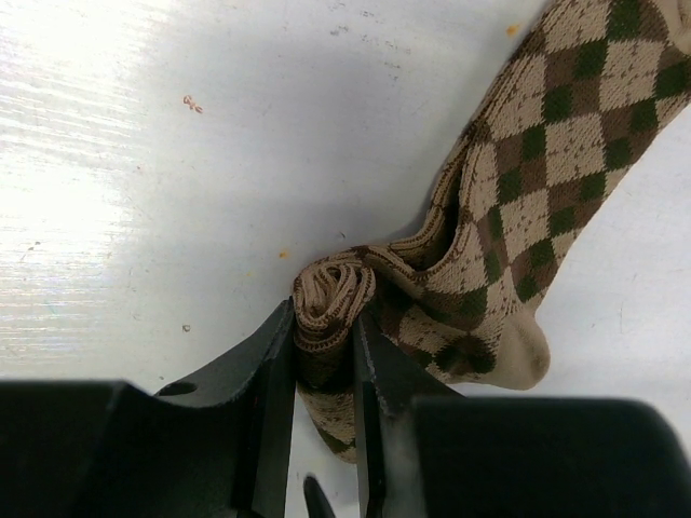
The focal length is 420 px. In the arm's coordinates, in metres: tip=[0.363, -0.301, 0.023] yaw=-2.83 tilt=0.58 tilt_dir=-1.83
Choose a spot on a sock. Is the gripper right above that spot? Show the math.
Sock: at (596, 80)
Going straight down, the gripper lands at: (327, 311)
Gap right in the image ~ 0.099 m
Gap up in the image ~ 0.078 m
Image right, in the arm's axes = (cos(yaw), sin(yaw)) = (cos(-2.83), sin(-2.83)) = (-0.952, -0.307)
Image up, in the arm's axes = (-sin(yaw), cos(yaw)) = (0.307, -0.952)
Move = gap right * image right + gap up * image up = 0.099 * (-0.952, -0.307) + 0.078 * (0.307, -0.952) = (-0.070, -0.105) m
New position = tip + move = (0.363, -0.301) + (-0.070, -0.105) = (0.293, -0.406) m
Distance to move = sqrt((-0.070)**2 + (-0.105)**2) = 0.126 m
Lined up (within 0.02 m)? 0.126 >= 0.02, so no
